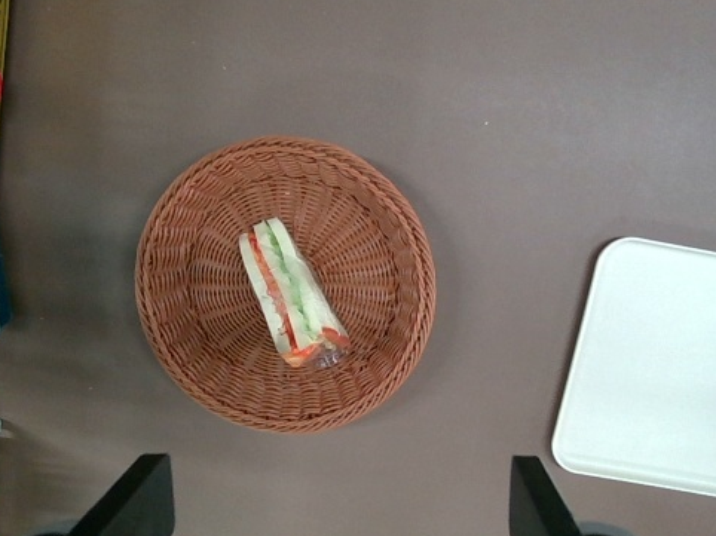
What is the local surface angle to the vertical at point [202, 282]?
About 85 deg
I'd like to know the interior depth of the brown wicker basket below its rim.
About 43 mm
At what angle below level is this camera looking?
About 80 deg
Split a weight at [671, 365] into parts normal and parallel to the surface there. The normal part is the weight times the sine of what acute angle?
About 90 deg
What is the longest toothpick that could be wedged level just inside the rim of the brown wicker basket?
About 273 mm
